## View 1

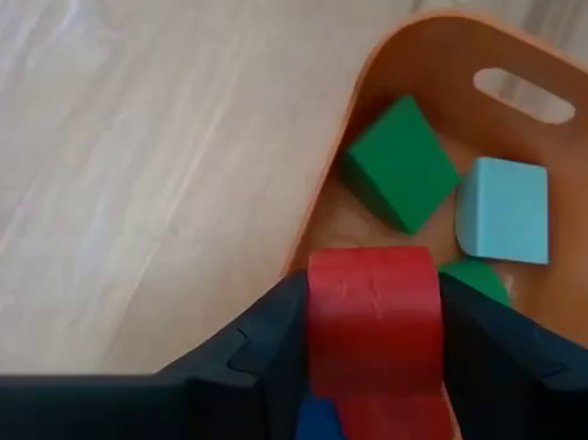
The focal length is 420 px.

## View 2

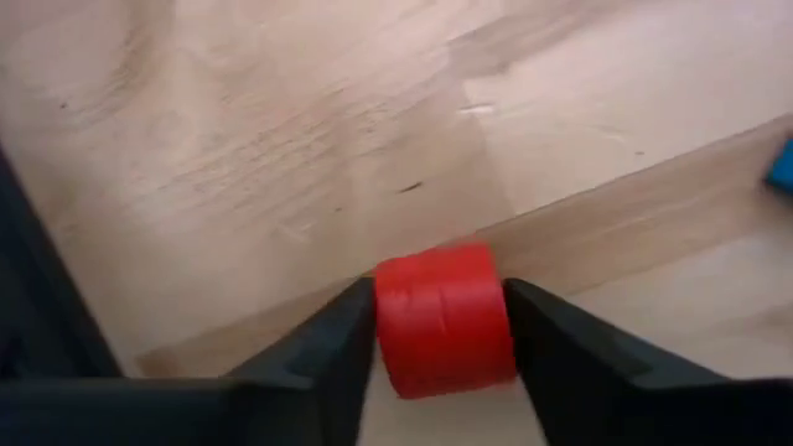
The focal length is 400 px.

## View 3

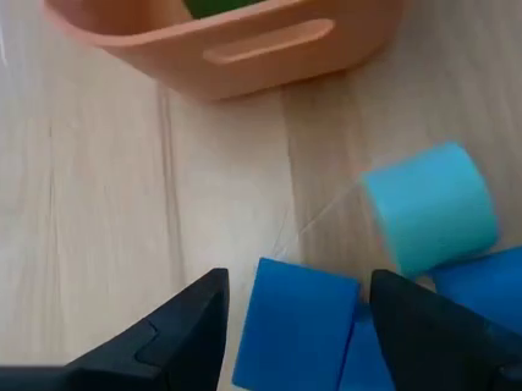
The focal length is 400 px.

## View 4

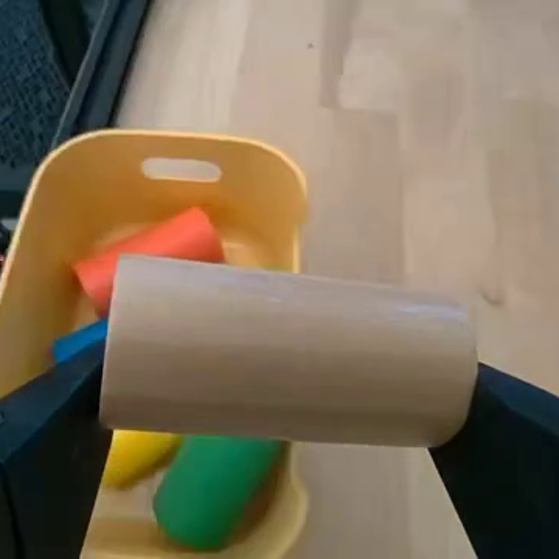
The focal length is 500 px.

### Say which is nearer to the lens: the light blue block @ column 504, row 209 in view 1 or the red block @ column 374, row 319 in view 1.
The red block.

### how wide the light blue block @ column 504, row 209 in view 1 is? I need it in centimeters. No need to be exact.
3 centimetres.

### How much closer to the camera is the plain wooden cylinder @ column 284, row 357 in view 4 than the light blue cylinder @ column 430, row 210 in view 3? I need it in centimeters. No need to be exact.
3 centimetres.

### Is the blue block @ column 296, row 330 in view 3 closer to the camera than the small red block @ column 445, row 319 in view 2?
No.

